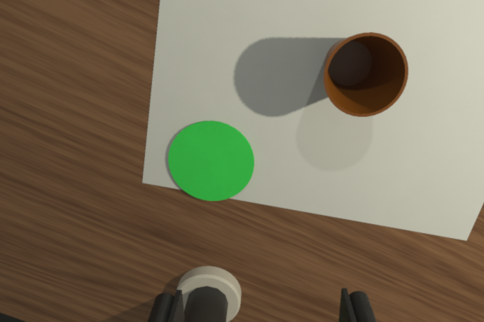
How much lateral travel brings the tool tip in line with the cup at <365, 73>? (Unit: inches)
My estimate is 4.6 in right.
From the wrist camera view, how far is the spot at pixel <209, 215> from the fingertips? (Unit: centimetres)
Around 39.3 cm, I'd say.
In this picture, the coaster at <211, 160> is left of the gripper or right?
left
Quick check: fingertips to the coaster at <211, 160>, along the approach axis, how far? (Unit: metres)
0.343 m.
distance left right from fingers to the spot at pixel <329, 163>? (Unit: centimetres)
Roughly 8.4 cm right for the spot at pixel <329, 163>.
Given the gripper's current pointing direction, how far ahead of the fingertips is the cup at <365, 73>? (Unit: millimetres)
The cup at <365, 73>: 342 mm.
